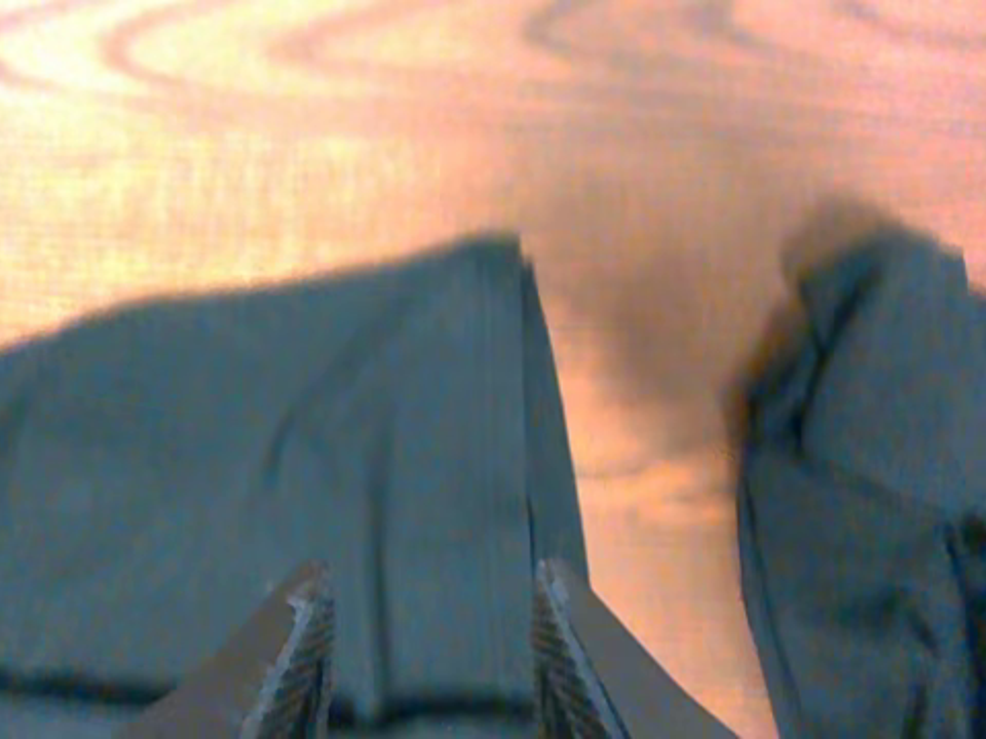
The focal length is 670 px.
To center the black fabric at (925, 635) on the gripper's axis, what sideways and vertical motion is required in metres? A rough figure will do.
right: 0.19, down: 0.13
Looking down the gripper's axis, how far ahead of the tips is the black fabric at (925, 635) in metres? A rough figure will do. Number only.
0.12
